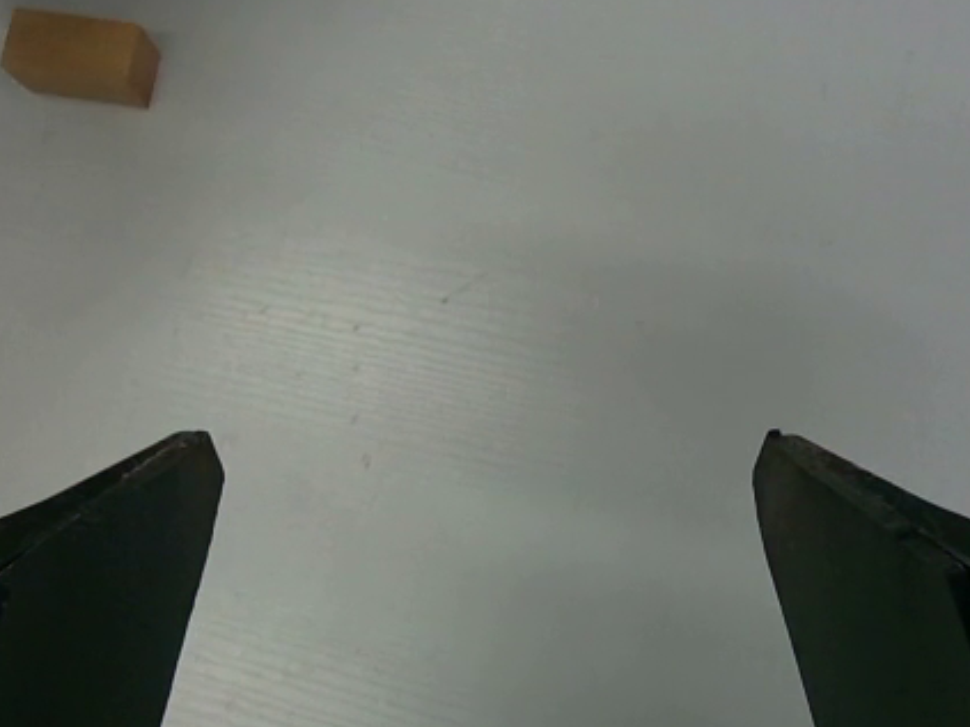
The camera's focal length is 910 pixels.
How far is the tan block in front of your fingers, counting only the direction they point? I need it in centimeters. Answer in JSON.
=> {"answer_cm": 21.7}
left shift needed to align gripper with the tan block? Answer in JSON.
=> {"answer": true}
